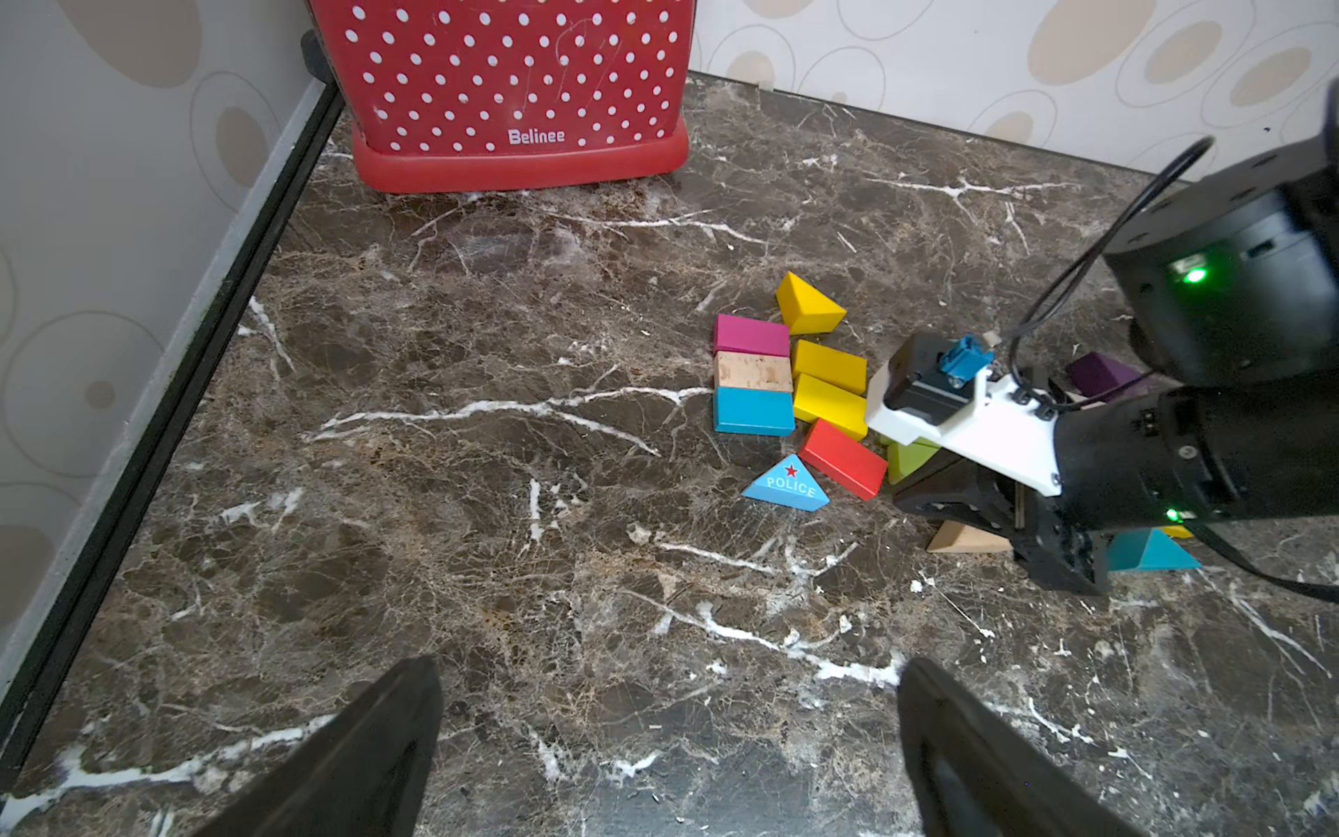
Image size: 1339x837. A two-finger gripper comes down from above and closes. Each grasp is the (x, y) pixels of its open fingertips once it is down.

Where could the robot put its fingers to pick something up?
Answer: [[780, 521], [785, 452]]

